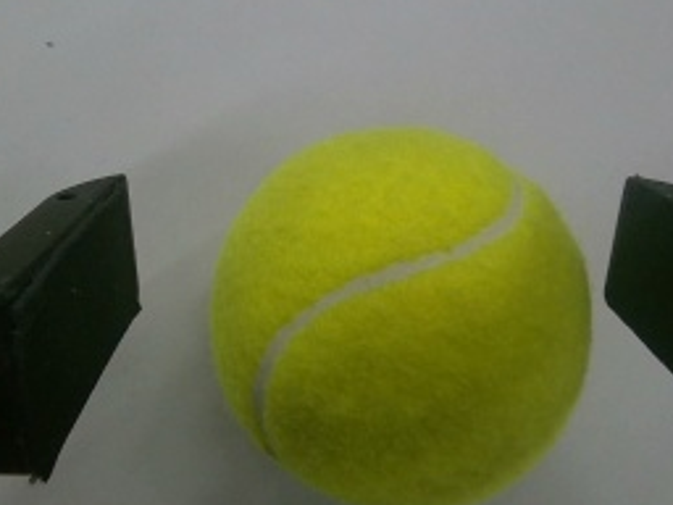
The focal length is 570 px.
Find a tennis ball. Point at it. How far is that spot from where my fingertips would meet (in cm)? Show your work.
Where the fingertips would meet: at (364, 207), depth ≈ 11.2 cm
Tennis ball: at (400, 290), depth ≈ 7.6 cm
Ahead = object depth - fingertip depth = 7.6 - 11.2 = -3.6 cm
Right of the fingertips ≈ 0.2 cm
Down from the fingertips ≈ 1.0 cm
Distance = sqrt(ahead^2 + right^2 + down^2) = sqrt((-3.6)^2 + 0.2^2 + 1.0^2) = 3.7 cm
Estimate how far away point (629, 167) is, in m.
0.168
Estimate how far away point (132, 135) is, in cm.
14.4
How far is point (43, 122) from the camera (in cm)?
14.1
